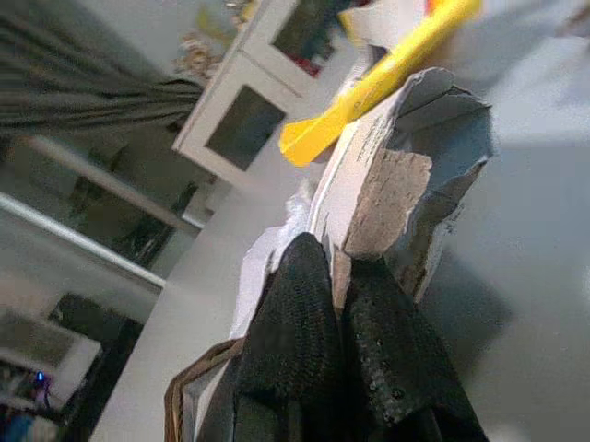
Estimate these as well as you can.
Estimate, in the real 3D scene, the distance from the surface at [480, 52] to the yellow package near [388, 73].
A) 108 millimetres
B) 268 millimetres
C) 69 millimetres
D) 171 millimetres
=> C)
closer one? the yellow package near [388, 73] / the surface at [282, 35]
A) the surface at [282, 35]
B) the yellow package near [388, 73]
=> B)
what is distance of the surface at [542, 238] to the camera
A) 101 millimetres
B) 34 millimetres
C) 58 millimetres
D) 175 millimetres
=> A)
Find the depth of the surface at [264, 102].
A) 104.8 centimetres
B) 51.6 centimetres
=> A)
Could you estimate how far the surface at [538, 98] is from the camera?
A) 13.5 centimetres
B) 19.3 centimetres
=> A)
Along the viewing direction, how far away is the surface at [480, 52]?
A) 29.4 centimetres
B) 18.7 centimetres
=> B)
